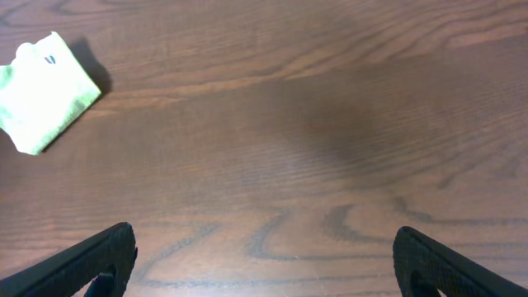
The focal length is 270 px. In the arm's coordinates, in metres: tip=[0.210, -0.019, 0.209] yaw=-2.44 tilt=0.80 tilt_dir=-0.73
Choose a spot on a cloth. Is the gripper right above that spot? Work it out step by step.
Cloth: pixel (50, 91)
Where the gripper would land: (289, 248)
Gap right in the picture ≈ -0.320 m
Gap up in the picture ≈ 0.201 m
Picture right, in the arm's axes = (cos(yaw), sin(yaw)) = (cos(-2.44), sin(-2.44)) = (-0.764, -0.645)
Picture up, in the arm's axes = (-sin(yaw), cos(yaw)) = (0.645, -0.764)
Move = gap right × picture right + gap up × picture up = -0.320 × (-0.764, -0.645) + 0.201 × (0.645, -0.764) = (0.374, 0.053) m
Goal = tip + move = (0.210, -0.019) + (0.374, 0.053) = (0.584, 0.034) m
Length of the move = √(0.374² + 0.053²) = 0.378 m
Lined up (within 0.02 m)? 0.378 ≥ 0.02, so no
